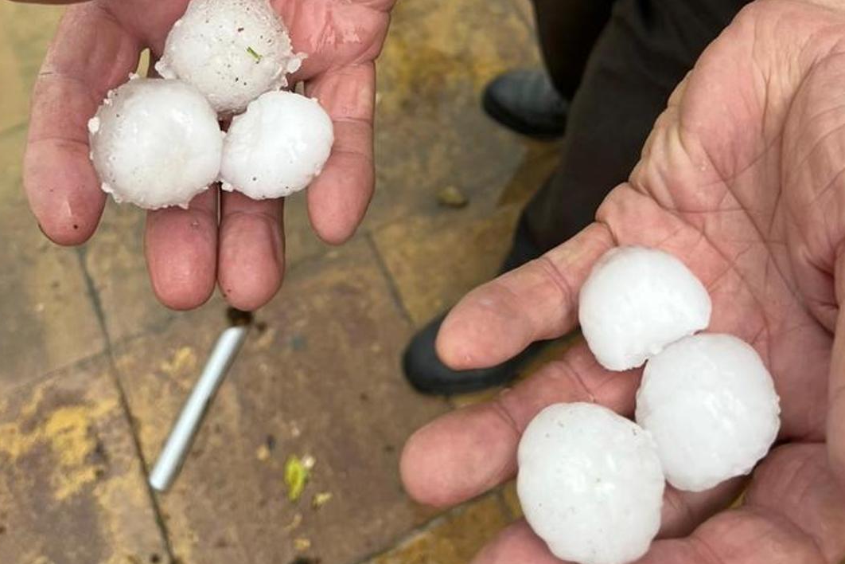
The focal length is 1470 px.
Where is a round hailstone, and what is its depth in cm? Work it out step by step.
Position in the image: (589, 485)
Opposite edges: (554, 405), (626, 563)
Apparent size = √((626 - 554)² + (563 - 405)²) = 174 px
Actual size ≈ 4.6 cm
Depth = focal length × actual size / apparent size = 1470 × 4.6 / 174 = 38.9 cm
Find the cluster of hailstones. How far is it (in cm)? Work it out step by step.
Position in the image: (668, 429)
Opposite edges: (574, 562), (702, 287)
Apparent size = √((702 - 574)² + (562 - 287)²) = 303 px
Actual size ≈ 8.0 cm
Depth = focal length × actual size / apparent size = 1470 × 8.0 / 303 = 38.8 cm
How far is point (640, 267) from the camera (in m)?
0.402
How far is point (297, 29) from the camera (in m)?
0.460
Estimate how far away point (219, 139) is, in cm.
43.2
